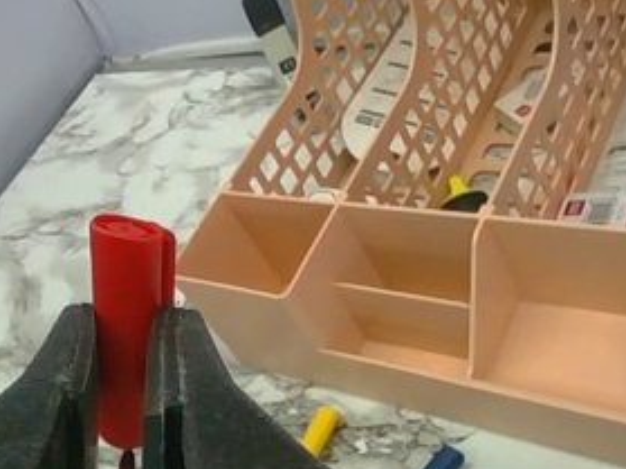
Give a pixel on the blue cap, and its distance along the optical axis in cm. (434, 463), 43.8 centimeters
Locate a yellow cap with one point. (321, 429)
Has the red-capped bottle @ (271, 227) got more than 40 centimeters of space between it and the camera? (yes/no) Not in the image
